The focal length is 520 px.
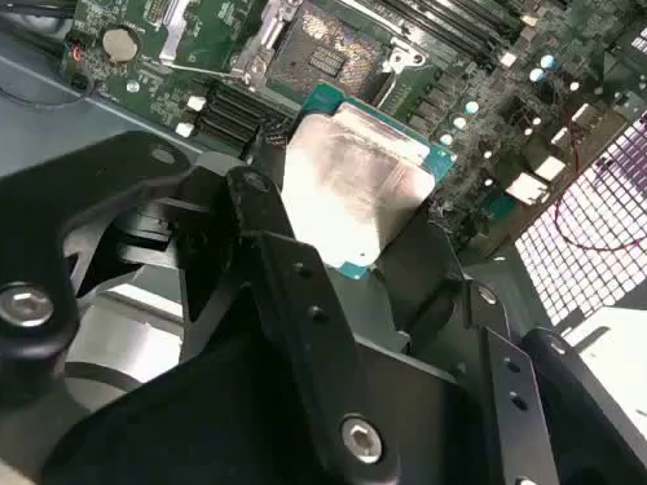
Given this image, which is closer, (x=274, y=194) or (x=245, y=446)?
(x=245, y=446)

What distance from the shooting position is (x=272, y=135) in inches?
5.40

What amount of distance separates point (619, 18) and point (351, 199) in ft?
0.810

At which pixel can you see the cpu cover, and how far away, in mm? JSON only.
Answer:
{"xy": [218, 10], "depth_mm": 287}

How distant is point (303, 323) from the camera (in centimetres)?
7.6

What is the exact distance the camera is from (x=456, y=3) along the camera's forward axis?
0.283 metres

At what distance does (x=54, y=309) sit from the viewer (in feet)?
0.203

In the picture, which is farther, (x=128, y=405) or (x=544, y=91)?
(x=544, y=91)

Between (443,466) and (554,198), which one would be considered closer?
(443,466)

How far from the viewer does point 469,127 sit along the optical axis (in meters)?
0.332

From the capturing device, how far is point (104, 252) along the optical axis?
101 millimetres

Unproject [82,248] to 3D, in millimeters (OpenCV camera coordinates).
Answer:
(-39, 1, 82)

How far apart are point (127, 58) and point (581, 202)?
28.3 centimetres

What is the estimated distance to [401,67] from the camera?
0.303 metres

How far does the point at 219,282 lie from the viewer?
9.8cm

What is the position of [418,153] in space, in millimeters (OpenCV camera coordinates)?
(28, -26, 149)

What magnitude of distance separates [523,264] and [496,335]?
0.805ft

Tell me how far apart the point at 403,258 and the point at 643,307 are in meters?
0.162
